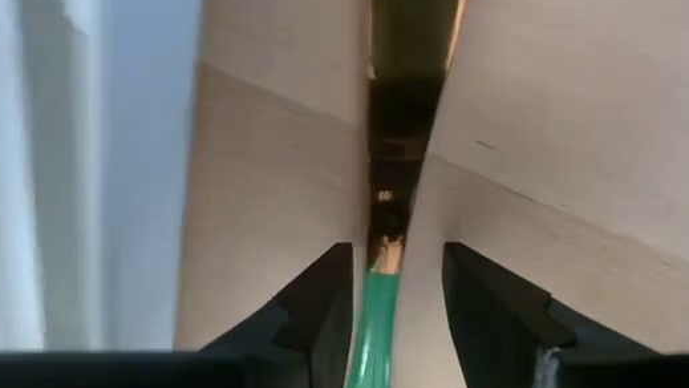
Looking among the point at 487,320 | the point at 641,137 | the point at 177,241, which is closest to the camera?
the point at 487,320

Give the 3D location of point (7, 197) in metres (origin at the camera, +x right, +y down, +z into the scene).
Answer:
(-0.095, 0.001, 0.123)

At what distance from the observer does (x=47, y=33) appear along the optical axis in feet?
0.336

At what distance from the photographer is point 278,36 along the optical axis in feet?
0.320

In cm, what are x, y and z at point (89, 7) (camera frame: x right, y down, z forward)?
(-5.8, -4.2, 9.9)

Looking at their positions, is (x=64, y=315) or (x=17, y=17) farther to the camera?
(x=64, y=315)

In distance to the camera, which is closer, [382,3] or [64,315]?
[382,3]

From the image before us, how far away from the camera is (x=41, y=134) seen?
0.114 meters

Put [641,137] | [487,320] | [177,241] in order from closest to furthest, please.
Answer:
1. [487,320]
2. [641,137]
3. [177,241]

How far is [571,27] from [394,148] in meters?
0.046

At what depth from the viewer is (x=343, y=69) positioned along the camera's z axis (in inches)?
3.88

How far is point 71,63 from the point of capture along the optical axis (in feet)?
0.343

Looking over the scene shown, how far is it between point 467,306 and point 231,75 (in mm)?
74

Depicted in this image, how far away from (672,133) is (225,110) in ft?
0.347

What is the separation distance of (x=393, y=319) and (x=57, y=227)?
0.328ft

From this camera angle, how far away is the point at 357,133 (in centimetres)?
10.4

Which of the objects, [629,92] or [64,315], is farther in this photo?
[64,315]

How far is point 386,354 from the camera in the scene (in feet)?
0.417

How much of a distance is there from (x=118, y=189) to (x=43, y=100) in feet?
0.092

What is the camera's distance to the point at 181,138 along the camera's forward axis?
11.1cm

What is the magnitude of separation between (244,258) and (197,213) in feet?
0.060

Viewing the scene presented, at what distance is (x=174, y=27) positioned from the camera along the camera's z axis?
0.330 feet

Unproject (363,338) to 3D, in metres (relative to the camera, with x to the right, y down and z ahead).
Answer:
(0.005, 0.042, 0.125)
